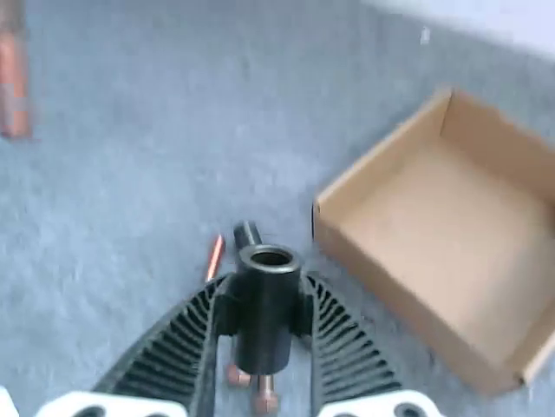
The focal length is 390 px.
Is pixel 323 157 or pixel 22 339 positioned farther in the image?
pixel 323 157

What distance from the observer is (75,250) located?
30.5 cm

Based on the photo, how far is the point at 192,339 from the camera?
0.306 feet

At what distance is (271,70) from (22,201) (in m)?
0.26

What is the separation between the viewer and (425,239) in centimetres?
29.3

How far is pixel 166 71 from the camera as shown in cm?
41.6

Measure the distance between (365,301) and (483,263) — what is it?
0.09 m

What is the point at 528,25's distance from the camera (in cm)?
38.9

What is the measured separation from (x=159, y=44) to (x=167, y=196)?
21.1 cm

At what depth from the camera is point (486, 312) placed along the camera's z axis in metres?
0.26

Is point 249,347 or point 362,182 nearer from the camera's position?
point 249,347

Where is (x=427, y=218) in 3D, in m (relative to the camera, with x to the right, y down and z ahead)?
(0.108, 0.007, 0.303)

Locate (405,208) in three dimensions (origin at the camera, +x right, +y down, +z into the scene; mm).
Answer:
(93, 0, 308)

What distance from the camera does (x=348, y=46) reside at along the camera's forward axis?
0.42 m

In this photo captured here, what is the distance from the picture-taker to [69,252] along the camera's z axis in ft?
1.00

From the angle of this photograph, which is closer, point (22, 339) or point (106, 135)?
point (22, 339)

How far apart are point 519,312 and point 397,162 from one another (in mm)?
133
